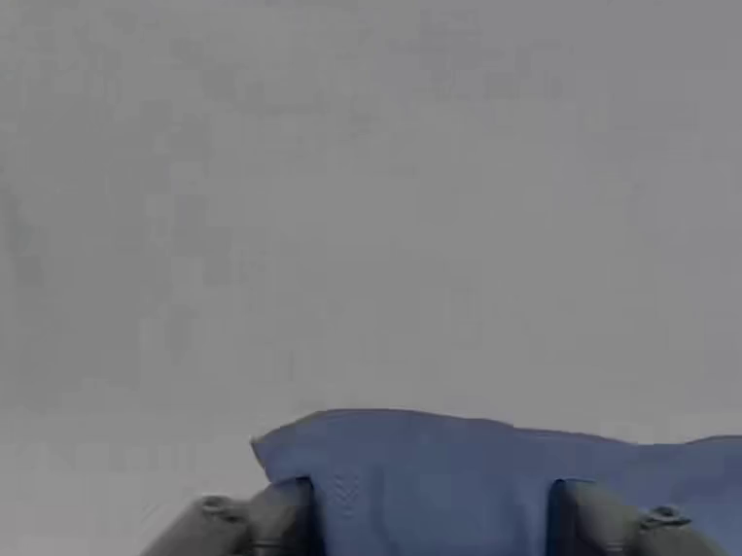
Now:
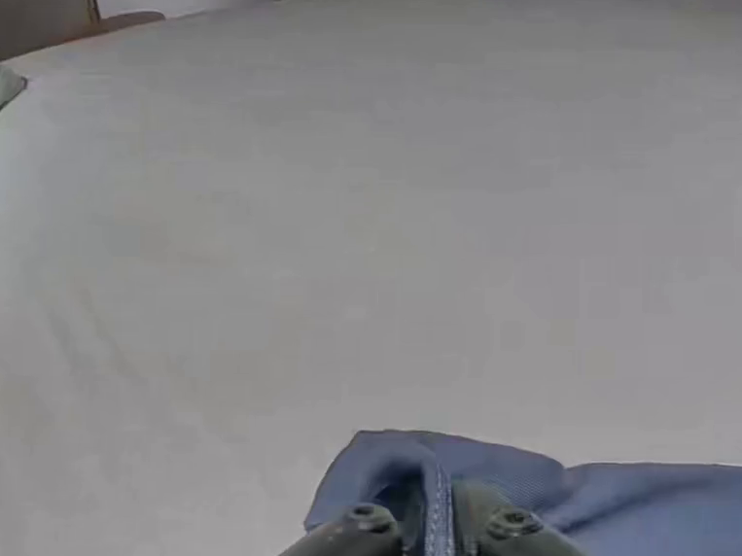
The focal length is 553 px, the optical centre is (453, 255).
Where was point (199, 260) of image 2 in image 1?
[130, 17]
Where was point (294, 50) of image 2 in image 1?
out of view
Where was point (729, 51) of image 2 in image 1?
out of view
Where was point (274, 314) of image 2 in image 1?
[229, 77]
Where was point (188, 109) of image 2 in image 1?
out of view
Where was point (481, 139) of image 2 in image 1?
out of view
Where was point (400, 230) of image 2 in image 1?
out of view
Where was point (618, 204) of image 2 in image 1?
out of view
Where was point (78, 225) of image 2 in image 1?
out of view
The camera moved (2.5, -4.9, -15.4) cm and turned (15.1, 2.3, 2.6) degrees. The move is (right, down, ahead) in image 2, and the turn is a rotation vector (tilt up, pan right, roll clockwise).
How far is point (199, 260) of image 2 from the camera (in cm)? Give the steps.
Same point in image 1: (130, 17)
Lens distortion: too large to triangulate
Estimated depth ≈ 38.1 cm
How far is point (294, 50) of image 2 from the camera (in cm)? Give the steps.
Same point in image 1: out of view, so can't triangulate
Estimated depth ≈ 69.8 cm
